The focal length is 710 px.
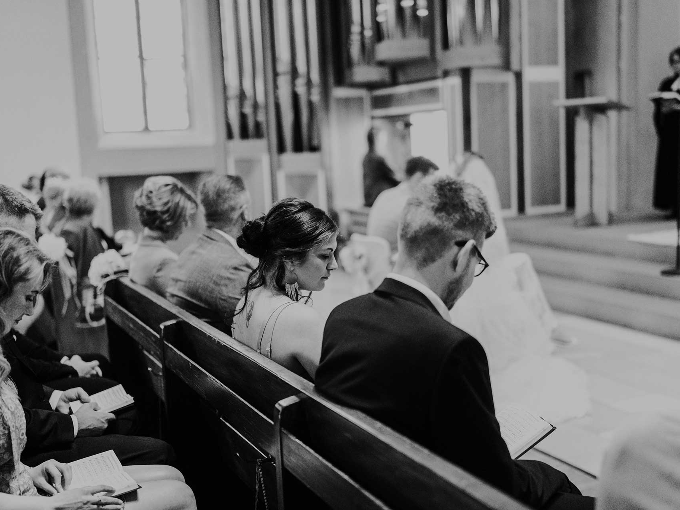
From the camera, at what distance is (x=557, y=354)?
491 cm

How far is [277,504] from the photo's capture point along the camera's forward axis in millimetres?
2097

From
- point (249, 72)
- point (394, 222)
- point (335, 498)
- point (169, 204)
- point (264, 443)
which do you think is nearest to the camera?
point (335, 498)

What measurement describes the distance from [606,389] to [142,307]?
2658 millimetres

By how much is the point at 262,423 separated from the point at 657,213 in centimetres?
653

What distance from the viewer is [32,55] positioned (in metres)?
9.32

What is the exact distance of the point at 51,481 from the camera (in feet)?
6.92

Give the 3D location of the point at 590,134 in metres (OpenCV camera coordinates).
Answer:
(2.48, -1.19, 7.03)

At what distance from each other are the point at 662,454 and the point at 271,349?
1348 millimetres

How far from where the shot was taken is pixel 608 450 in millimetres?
1113

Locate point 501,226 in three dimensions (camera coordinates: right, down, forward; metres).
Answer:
(1.15, -0.20, 5.06)

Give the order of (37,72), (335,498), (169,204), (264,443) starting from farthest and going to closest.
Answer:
(37,72) → (169,204) → (264,443) → (335,498)

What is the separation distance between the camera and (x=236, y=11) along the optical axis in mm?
11787

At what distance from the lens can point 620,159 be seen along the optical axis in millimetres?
7322

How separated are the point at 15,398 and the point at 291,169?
914 centimetres

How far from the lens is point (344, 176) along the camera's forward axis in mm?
10445

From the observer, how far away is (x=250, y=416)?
2.14 meters

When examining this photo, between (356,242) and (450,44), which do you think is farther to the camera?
(450,44)

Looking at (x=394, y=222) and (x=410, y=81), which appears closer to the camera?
(x=394, y=222)

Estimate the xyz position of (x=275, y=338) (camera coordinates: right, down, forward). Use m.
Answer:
(-0.20, 0.26, 2.19)

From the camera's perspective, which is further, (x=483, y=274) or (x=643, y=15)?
(x=643, y=15)

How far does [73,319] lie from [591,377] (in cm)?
325

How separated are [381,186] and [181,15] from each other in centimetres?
464
